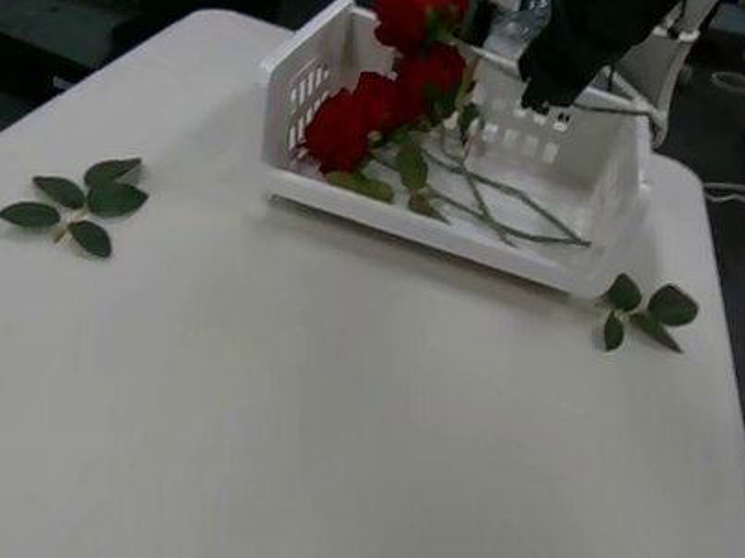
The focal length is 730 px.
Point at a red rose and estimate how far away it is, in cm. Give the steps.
Position in the image: (435, 80)
Opposite edges: (423, 111), (436, 44)
Size in the image = √((436 - 423)² + (111 - 44)²) = 68 px
True size ≈ 7.1 cm
Depth = focal length × true size / size in the image = 730 × 7.1 / 68 = 76.2 cm
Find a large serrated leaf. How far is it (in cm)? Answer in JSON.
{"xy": [63, 191], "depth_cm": 62.4}
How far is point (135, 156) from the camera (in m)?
0.694
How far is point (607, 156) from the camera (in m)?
0.830
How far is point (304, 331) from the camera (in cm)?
58.0
